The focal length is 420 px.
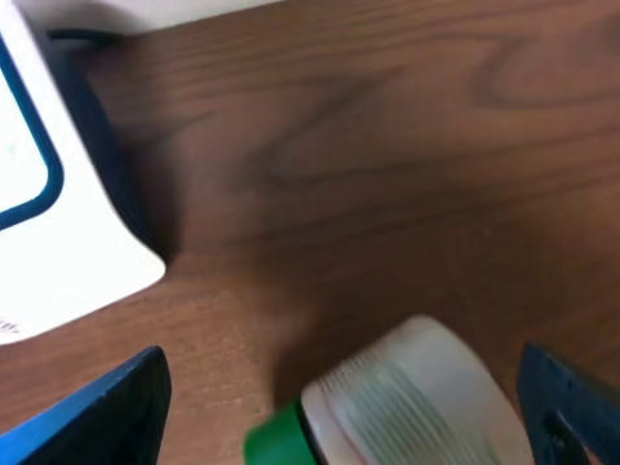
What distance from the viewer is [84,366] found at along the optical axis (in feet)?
0.663

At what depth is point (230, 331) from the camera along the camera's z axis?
20.1 centimetres

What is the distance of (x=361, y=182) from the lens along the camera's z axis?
21.7cm

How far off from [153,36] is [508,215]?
22.4cm

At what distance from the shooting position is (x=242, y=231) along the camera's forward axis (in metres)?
0.214

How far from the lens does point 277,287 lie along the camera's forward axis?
0.674ft

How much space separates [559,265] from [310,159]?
13.7cm

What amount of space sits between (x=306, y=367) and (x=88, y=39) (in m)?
0.218

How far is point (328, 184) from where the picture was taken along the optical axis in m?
0.218

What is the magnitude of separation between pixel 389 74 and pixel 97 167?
15.8 cm

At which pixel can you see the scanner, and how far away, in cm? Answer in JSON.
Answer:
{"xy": [0, 194], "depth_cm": 14.8}

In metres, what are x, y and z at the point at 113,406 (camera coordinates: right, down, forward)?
(-0.033, 0.029, 0.072)

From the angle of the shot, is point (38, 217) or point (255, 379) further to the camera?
point (255, 379)

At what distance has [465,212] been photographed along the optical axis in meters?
0.209

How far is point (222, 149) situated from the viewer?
22.8cm

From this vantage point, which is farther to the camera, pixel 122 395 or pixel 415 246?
pixel 415 246

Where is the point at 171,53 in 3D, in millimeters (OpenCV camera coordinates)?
(-80, -103, 246)

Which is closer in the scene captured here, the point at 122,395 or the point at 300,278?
the point at 122,395

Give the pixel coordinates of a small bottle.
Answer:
(410, 403)
